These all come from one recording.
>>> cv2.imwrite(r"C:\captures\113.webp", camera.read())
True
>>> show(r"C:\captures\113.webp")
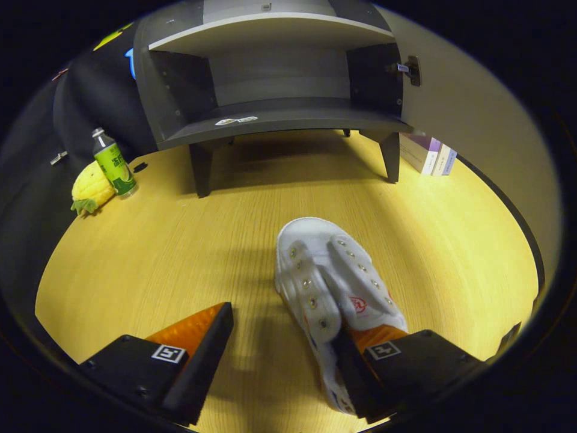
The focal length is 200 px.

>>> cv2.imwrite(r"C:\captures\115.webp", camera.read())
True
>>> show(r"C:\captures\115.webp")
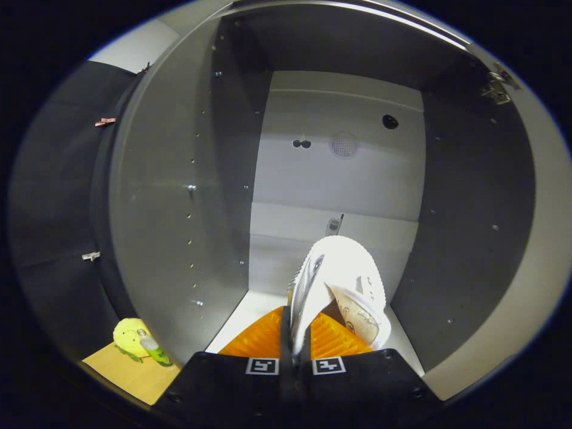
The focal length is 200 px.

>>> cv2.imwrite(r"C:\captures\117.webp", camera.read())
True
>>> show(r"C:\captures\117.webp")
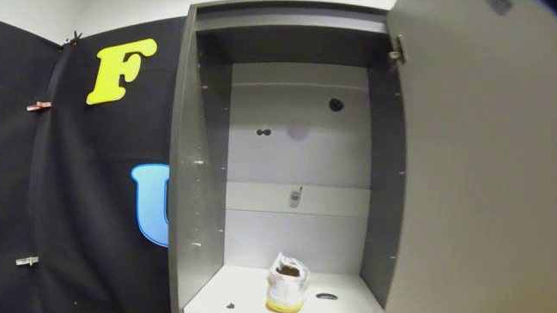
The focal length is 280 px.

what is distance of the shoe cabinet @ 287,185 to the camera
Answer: about 711 mm
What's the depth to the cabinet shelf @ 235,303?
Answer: about 434 mm
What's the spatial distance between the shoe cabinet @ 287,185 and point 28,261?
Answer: about 1052 mm
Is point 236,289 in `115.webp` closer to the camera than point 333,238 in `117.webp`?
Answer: yes
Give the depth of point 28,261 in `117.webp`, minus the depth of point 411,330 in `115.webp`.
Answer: 443 mm
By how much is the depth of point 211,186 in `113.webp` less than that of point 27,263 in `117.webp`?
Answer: 380 mm
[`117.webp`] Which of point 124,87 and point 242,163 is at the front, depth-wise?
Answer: point 242,163
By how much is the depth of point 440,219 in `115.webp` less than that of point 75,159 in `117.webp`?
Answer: 553 mm
